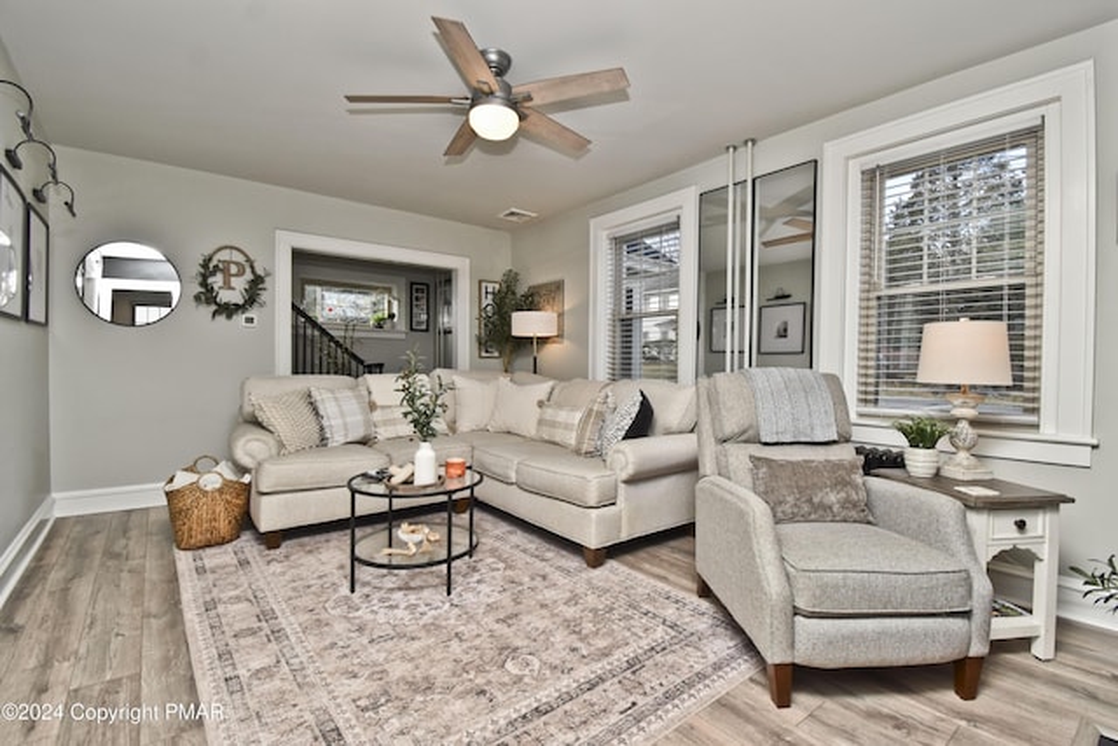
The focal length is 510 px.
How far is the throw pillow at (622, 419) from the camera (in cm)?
304.7
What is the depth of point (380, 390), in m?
4.00
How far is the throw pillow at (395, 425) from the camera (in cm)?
384.4
